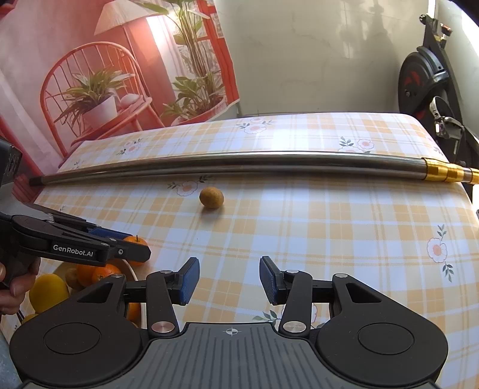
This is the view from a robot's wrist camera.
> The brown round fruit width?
The brown round fruit has a width of 30 millimetres.
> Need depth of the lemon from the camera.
Seen from the camera, the lemon lies at a depth of 192 millimetres.
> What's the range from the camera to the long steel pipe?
The camera is separated from the long steel pipe by 287 millimetres.
